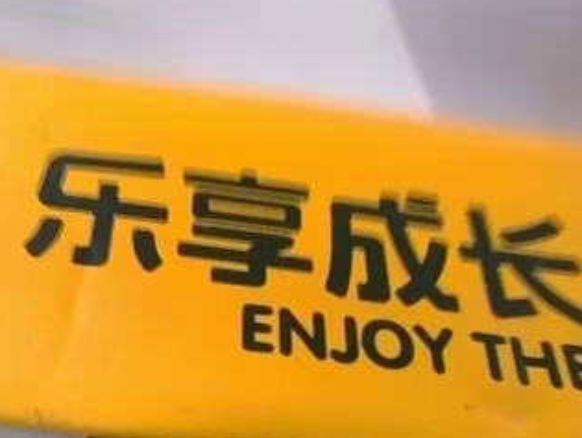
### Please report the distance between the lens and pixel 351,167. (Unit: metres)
~0.089 metres

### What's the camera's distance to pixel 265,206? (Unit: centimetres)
~8.1 centimetres

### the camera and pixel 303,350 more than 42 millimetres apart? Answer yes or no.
yes

